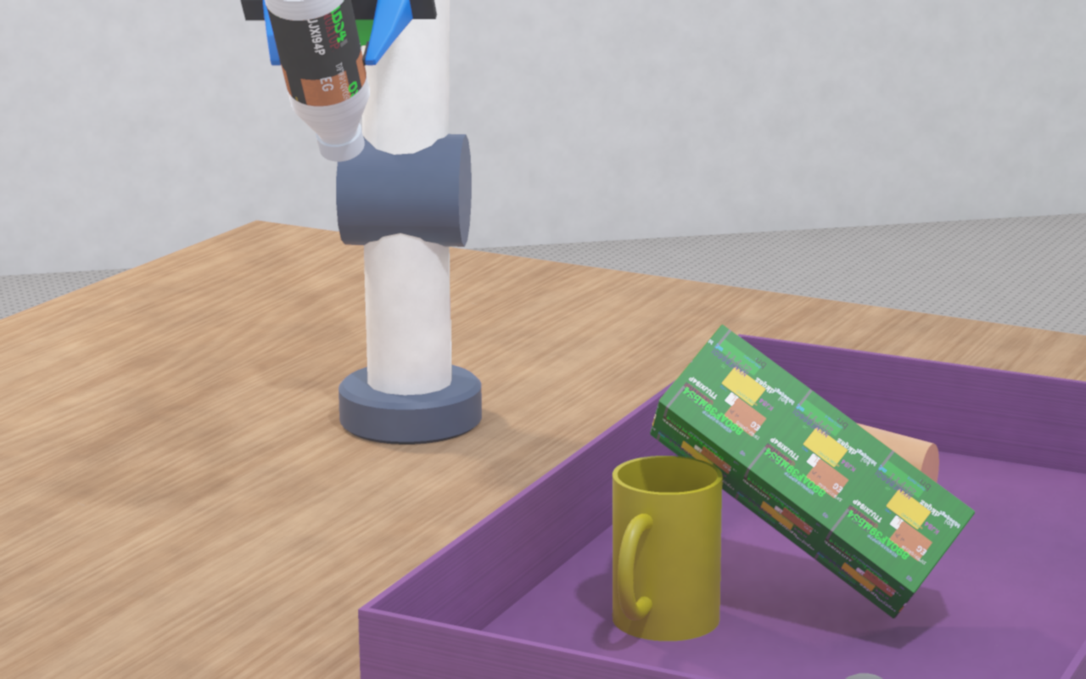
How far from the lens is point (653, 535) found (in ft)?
4.871

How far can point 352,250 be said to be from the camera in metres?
2.426

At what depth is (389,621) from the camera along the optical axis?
1.373m

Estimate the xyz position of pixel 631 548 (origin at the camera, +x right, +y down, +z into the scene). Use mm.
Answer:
(55, 130, 1459)

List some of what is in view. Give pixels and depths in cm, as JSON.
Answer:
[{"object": "box", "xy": [810, 471], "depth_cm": 148.7}]

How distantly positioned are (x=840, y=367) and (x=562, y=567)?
0.349 meters

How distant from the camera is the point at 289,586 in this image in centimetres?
160.1

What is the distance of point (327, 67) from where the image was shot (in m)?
1.454

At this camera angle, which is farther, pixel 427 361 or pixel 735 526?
pixel 427 361

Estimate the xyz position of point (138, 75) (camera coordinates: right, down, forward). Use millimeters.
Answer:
(-836, -545, 4849)

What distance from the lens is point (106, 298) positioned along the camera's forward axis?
2.266 m

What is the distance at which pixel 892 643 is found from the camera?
4.920 feet

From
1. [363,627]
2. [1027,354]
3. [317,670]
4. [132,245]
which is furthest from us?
[132,245]

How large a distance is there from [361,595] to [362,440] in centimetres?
30.6

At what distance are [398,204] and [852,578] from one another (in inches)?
19.88

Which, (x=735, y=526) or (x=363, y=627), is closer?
(x=363, y=627)

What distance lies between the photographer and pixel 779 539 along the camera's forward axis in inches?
65.64

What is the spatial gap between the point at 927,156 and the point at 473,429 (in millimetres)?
3495
